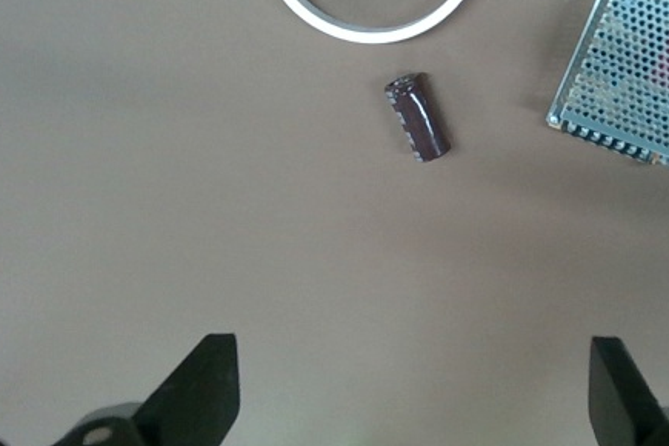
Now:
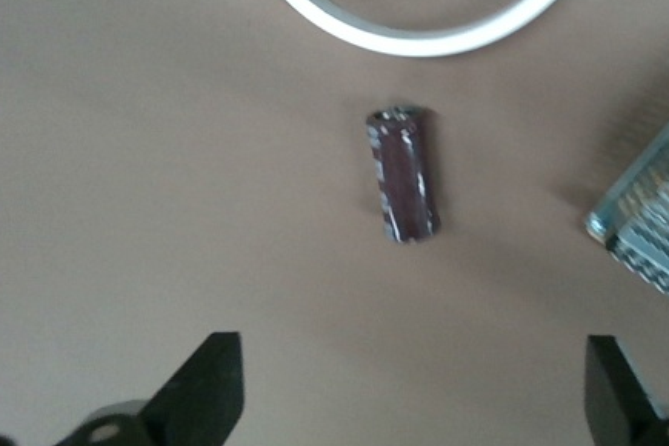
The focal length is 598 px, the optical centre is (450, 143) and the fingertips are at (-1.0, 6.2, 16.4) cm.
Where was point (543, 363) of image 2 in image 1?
[544, 225]
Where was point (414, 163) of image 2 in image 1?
[419, 106]
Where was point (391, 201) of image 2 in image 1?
[413, 135]
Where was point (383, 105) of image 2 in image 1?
[394, 78]
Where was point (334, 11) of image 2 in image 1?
[347, 26]
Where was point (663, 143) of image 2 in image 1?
[577, 52]
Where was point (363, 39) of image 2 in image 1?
[369, 38]
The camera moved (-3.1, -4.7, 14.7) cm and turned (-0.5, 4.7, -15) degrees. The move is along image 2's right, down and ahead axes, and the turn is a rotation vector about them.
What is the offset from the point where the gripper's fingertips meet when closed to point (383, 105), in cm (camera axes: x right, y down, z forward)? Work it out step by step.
Same point in image 1: (394, 78)
Lens distortion: small
Without the rotation = (394, 78) rotated by (0.5, -4.7, 15) degrees = (364, 53)
Shift in y = 53 - 105 = -52 px
Pixels from centre = 53 - 143 = -90 px
Depth = (focal length * move down - pixels from centre * move ahead) / shift = (598 * (-4.7) - (-90) * 14.7) / (-52) = (-2810.6 - (-1323)) / (-52) = -1487.6 / (-52) = 28.6 cm
Right of the camera = (x - centre x) * depth / focal length = (383 - 450) * 28.6 / 598 = -3.2 cm
Down from the camera = (y - centre y) * depth / focal length = (105 - 143) * 28.6 / 598 = -1.8 cm
Offset = (right, down, depth) - fingertips = (-3.2, -1.8, 28.6) - (-1.0, 6.2, 16.4) = (-2.2, -8.0, 12.2) cm
Would the fingertips close on that exact spot? no
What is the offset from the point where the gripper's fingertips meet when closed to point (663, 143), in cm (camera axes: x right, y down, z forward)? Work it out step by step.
Same point in image 1: (577, 52)
Lens distortion: small
Without the rotation = (577, 52) rotated by (0.5, -4.7, 15) degrees = (547, 77)
Shift in x = 547 - 663 = -116 px
Pixels from centre = 547 - 450 = 97 px
Depth = (focal length * move right - pixels from centre * move ahead) / shift = (598 * (-3.1) - 97 * 14.7) / (-116) = (-1853.8 - 1425.9) / (-116) = -3279.7 / (-116) = 28.3 cm
Right of the camera = (x - centre x) * depth / focal length = (663 - 450) * 28.3 / 598 = 10.1 cm
Down from the camera = (y - centre y) * depth / focal length = (143 - 143) * 28.3 / 598 = 0.0 cm
Offset = (right, down, depth) - fingertips = (10.1, 0.0, 28.3) - (-1.0, 6.2, 16.4) = (11.1, -6.2, 11.9) cm
Would the fingertips close on that exact spot? no
